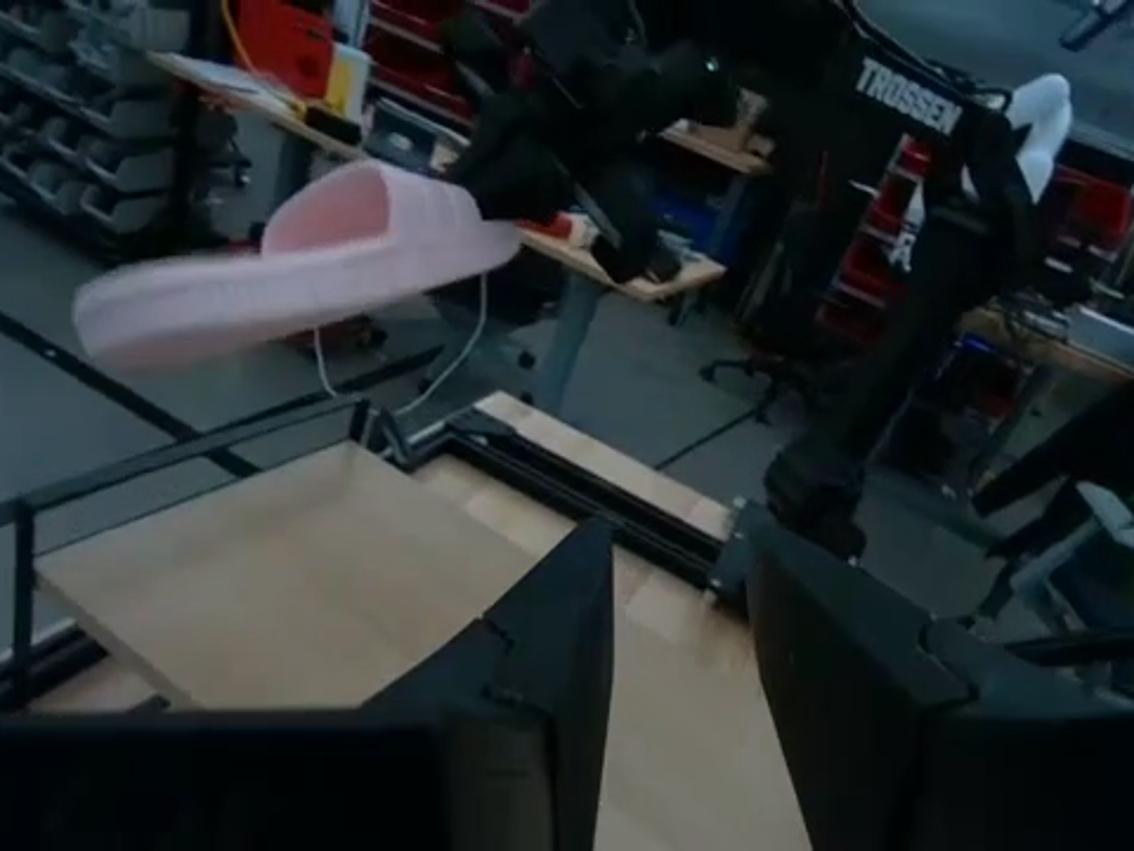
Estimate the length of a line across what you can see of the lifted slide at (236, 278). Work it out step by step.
Actual span ≈ 20.1 cm
Edge pixels: (76, 332), (472, 200)
Apparent span = √((472 - 76)² + (332 - 200)²) = 417 px
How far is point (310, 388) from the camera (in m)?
2.660
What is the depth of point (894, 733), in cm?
6.4
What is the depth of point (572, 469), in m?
0.843
